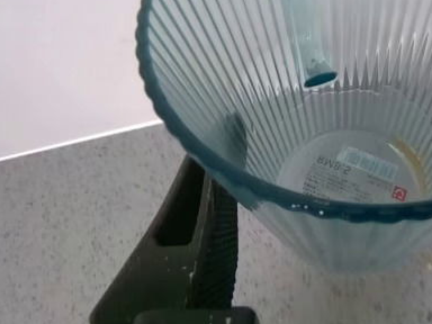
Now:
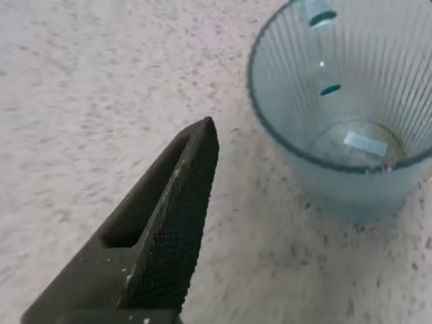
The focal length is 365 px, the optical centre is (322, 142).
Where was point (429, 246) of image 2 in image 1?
[430, 319]
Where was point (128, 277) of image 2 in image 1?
on the gripper
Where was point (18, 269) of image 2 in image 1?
out of view
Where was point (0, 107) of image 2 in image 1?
[133, 231]
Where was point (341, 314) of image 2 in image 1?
out of view
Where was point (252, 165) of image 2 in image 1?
[299, 263]
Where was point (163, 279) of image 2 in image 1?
on the gripper
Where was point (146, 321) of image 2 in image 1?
on the gripper
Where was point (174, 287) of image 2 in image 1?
on the gripper
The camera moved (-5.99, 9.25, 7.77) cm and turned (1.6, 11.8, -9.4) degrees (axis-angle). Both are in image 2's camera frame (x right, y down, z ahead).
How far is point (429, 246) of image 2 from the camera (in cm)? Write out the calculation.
In image 1: (430, 319)
Lens distortion: small
Corrected for the turn = (430, 319) rotated by (-1.6, -11.8, 9.4) degrees = (323, 335)
Shift in x = 323 - 429 = -106 px
Pixels from centre = 323 - 322 = 1 px
Depth = (focal length × move right - pixels from centre × move ahead) / shift = (365 × (-5.99) - 1 × 7.77) / (-106) = (-2186.35 - 7.77) / (-106) = -2194.12 / (-106) = 20.7 cm
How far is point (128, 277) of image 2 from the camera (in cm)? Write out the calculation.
In image 1: it moves with the camera, so can't triangulate
Depth ≈ 6.8 cm
